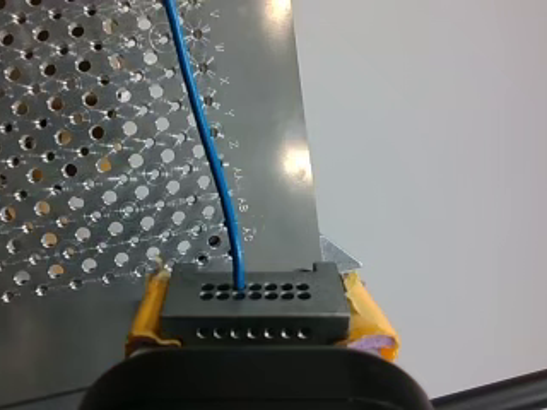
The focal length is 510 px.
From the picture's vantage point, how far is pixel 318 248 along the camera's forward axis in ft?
1.153

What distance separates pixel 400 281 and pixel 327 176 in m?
0.104

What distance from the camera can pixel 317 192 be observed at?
14.90 inches

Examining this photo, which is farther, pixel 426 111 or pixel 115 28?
pixel 426 111

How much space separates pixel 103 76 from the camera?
12.11 inches

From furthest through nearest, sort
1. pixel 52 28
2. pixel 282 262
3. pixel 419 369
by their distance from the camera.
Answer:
pixel 419 369, pixel 282 262, pixel 52 28

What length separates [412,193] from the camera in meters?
0.400

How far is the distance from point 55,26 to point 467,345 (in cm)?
38.5

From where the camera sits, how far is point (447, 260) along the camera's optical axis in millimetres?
416

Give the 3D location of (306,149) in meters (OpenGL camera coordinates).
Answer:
(0.022, 0.037, -0.343)

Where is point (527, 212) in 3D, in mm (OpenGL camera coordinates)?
(204, -6, -429)

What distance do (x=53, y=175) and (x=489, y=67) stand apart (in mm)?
323

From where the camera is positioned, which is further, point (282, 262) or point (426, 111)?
point (426, 111)

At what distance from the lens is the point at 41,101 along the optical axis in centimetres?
30.0

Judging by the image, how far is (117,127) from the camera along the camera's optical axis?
312 millimetres

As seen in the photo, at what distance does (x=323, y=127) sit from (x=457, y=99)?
0.107 meters

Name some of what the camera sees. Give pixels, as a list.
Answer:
- cable (212, 146)
- black connector block (253, 299)

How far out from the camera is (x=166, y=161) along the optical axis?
1.054 ft
